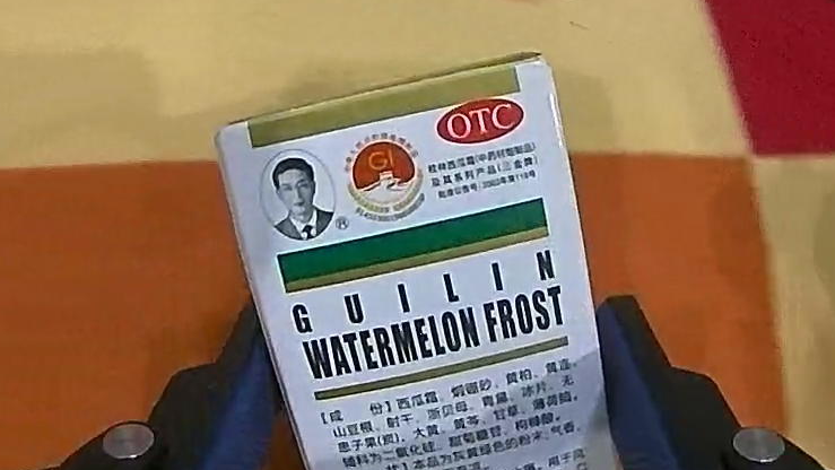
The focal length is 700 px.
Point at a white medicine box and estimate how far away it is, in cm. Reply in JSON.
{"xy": [419, 312], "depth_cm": 10.5}
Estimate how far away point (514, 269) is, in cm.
10.6
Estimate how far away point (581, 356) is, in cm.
10.8
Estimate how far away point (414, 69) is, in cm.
19.8
